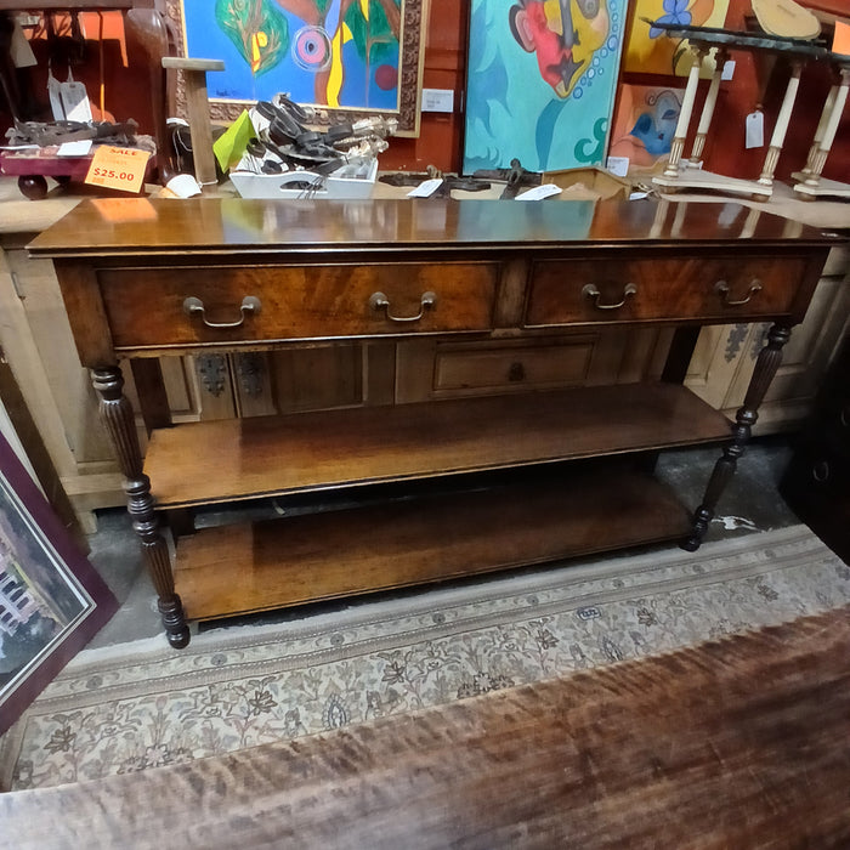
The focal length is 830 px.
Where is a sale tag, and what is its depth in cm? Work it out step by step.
Location: (118, 168)
Endpoints: (89, 170), (146, 164)
Apparent size = √((146 - 89)² + (170 - 164)²) = 57 px
Real size ≈ 11.7 cm
Depth = focal length × real size / apparent size = 830 × 11.7 / 57 = 170.4 cm
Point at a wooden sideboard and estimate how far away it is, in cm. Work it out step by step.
Location: (412, 448)
Endpoints: (102, 406), (782, 345)
Apparent size = √((782 - 102)² + (406 - 345)²) = 683 px
Real size ≈ 141.5 cm
Depth = focal length × real size / apparent size = 830 × 141.5 / 683 = 172.0 cm
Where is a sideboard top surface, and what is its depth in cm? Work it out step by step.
Location: (400, 228)
Endpoints: (29, 247), (831, 234)
Apparent size = √((831 - 29)² + (247 - 234)²) = 802 px
Real size ≈ 152.5 cm
Depth = focal length × real size / apparent size = 830 × 152.5 / 802 = 157.8 cm
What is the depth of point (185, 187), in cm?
175.9
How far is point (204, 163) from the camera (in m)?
1.825
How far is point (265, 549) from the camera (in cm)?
196.8
